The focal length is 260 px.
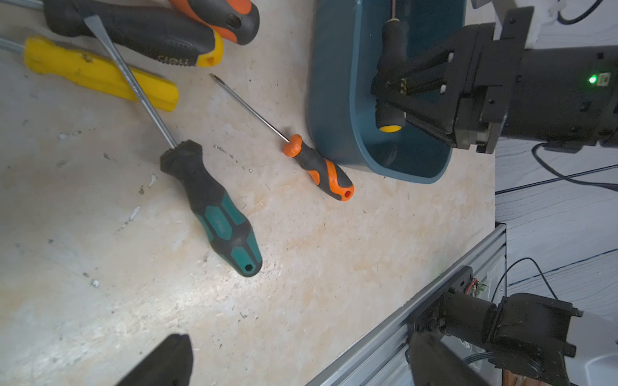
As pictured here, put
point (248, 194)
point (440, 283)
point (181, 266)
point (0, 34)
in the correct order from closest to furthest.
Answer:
1. point (0, 34)
2. point (181, 266)
3. point (248, 194)
4. point (440, 283)

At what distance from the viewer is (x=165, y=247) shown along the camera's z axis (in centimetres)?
16.7

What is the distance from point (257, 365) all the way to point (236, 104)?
0.655 ft

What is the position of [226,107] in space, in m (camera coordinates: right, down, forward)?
(-0.060, -0.058, 0.189)

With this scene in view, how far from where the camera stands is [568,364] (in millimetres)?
299

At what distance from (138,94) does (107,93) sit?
2.3 cm

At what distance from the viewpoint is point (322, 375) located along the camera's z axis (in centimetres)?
27.4

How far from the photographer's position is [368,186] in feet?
0.997

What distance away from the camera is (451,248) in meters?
0.461

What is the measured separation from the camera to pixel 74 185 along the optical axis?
13.5cm

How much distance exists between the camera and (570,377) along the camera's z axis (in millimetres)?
300

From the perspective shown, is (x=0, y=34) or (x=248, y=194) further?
(x=248, y=194)

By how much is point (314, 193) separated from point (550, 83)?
0.173m

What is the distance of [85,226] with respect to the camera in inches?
5.49

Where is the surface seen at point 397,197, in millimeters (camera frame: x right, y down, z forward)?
(111, 5, 343)

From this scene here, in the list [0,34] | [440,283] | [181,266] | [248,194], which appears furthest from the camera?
[440,283]

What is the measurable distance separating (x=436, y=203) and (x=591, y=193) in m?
0.389

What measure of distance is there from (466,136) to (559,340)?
10.74 inches

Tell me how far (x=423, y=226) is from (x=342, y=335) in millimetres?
192

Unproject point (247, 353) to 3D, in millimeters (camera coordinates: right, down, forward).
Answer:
(-51, 123, 214)

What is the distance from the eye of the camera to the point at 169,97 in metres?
0.148

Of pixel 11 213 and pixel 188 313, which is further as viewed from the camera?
pixel 188 313

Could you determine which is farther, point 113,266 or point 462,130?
point 462,130
